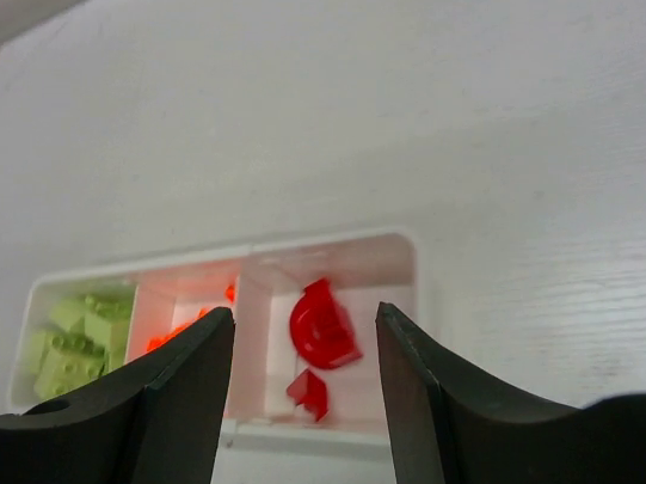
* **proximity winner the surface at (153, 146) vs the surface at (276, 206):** The surface at (276, 206).
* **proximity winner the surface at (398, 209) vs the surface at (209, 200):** The surface at (398, 209).
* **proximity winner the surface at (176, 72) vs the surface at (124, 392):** The surface at (124, 392).
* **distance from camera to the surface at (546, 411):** 6 cm.
